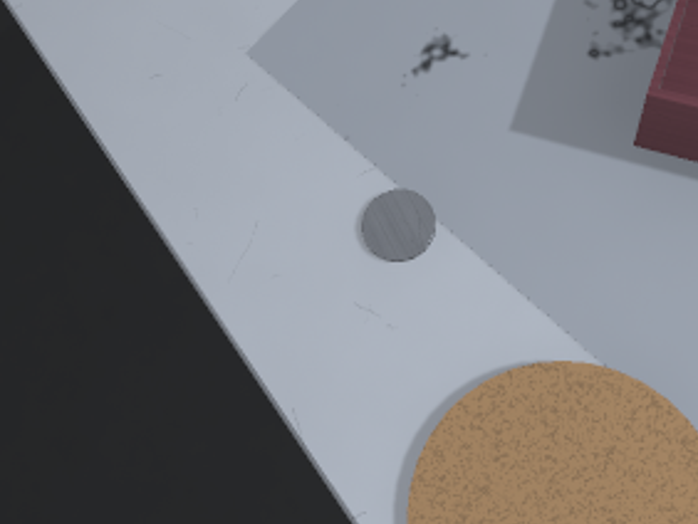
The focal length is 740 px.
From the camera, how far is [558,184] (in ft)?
0.80

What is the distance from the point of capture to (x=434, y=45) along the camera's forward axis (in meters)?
0.27

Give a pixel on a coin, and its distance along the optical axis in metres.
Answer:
(399, 226), 0.251 metres

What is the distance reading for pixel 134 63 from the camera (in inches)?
11.75

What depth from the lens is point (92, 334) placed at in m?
1.15

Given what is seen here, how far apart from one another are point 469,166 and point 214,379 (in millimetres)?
879

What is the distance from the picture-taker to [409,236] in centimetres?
24.9

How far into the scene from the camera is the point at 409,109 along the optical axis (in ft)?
0.86

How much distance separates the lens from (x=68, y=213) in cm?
121.1

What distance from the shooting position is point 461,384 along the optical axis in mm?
234

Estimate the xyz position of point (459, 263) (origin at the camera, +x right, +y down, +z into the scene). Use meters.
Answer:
(0.037, 0.000, 0.245)

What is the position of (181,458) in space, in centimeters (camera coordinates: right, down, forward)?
(-22.9, 27.4, 105.9)
